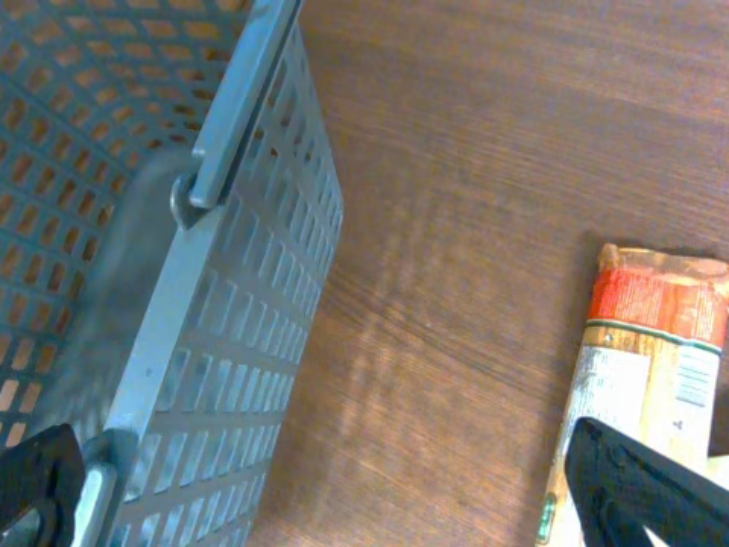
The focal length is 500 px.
(1) Would a 0.48 m advance of the TCP along its approach vector fall short of the grey perforated basket at column 91, row 207?
(A) No
(B) Yes
Solution: (A) No
(2) Looking down the gripper's axis, how far ahead of the tips is the barcode at column 696, row 359?
(A) 0.20 m
(B) 0.40 m
(C) 0.78 m
Solution: (A) 0.20 m
(3) sideways offset the grey perforated basket at column 91, row 207 vs gripper
(A) left by 0.22 m
(B) right by 0.22 m
Solution: (A) left by 0.22 m
